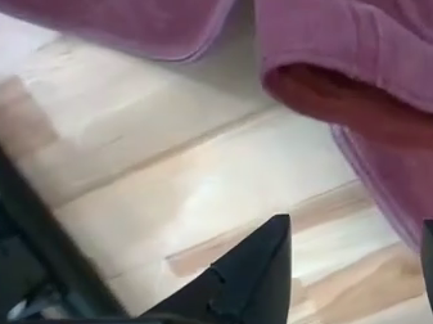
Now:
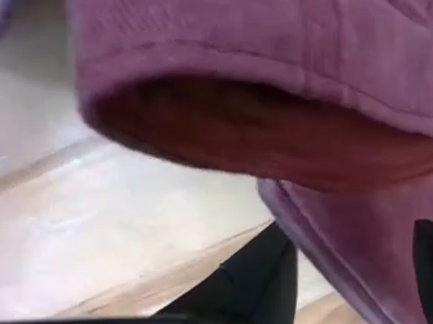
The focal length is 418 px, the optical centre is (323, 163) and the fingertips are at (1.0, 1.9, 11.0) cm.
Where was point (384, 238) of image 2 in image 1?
[423, 193]
